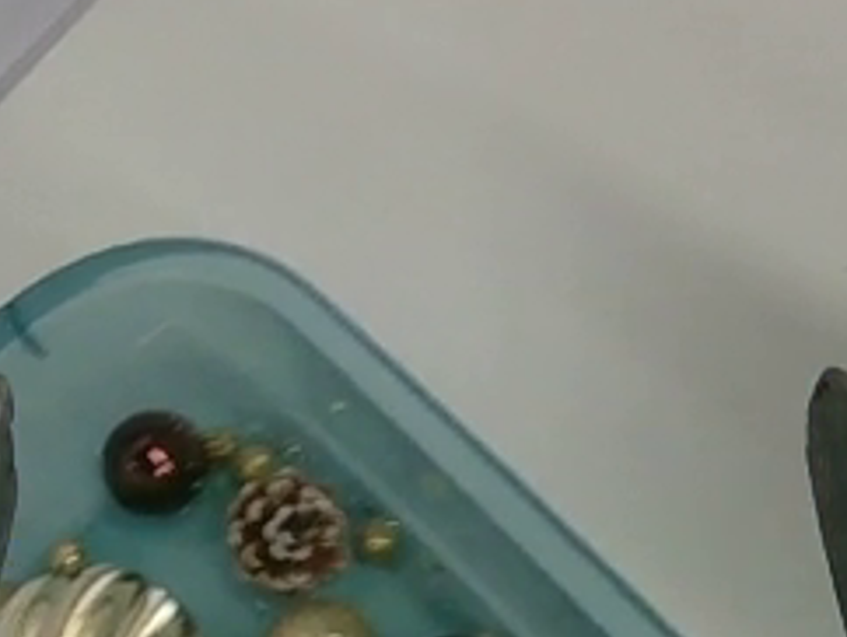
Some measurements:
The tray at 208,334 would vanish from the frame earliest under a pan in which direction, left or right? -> Right.
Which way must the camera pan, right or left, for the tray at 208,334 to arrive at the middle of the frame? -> Left.
